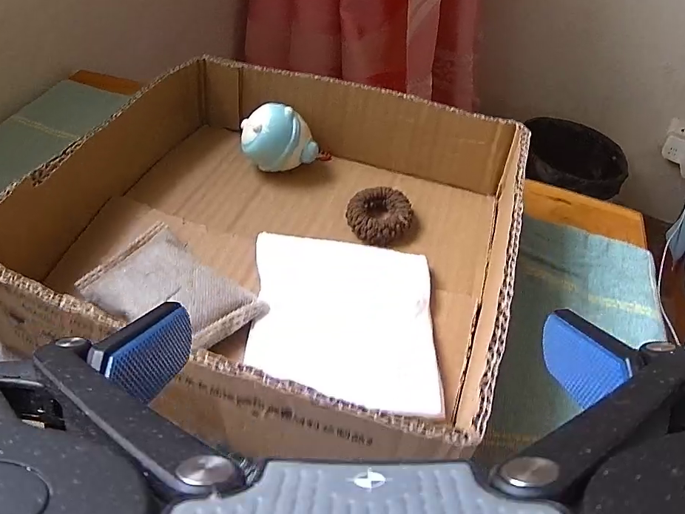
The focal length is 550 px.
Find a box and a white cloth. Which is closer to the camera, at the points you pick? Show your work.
Box: at (167, 158), depth: about 38.8 cm
White cloth: at (344, 328), depth: about 26.6 cm
Comparison: 26.6 < 38.8
Answer: white cloth
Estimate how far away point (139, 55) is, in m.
0.622
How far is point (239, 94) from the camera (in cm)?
40.9
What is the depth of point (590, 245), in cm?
38.2
